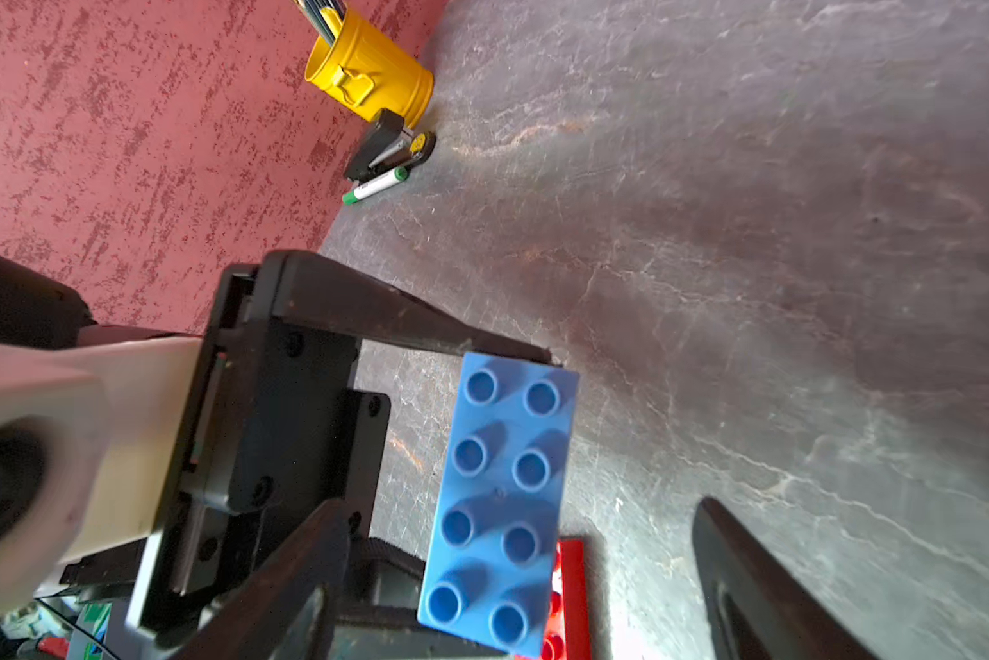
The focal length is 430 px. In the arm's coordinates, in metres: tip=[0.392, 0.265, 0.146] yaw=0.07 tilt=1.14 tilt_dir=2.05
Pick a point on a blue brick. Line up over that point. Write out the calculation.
Blue brick: pixel (504, 489)
Spot straight below the gripper: (551, 529)
Error right in the image ≈ -0.009 m
Error up in the image ≈ 0.008 m
Image right, in the arm's axes = (cos(yaw), sin(yaw)) = (cos(0.07), sin(0.07)) = (0.998, 0.070)
Image up, in the arm's axes = (-sin(yaw), cos(yaw)) = (-0.070, 0.998)
Move = error right × image right + error up × image up = -0.009 × (0.998, 0.070) + 0.008 × (-0.070, 0.998) = (-0.010, 0.007) m
Goal = tip + move = (0.392, 0.265) + (-0.010, 0.007) = (0.382, 0.272) m
Length of the move = √((-0.010)² + 0.007²) = 0.012 m
Already lined up (within 0.02 m)? 0.012 < 0.02, so yes
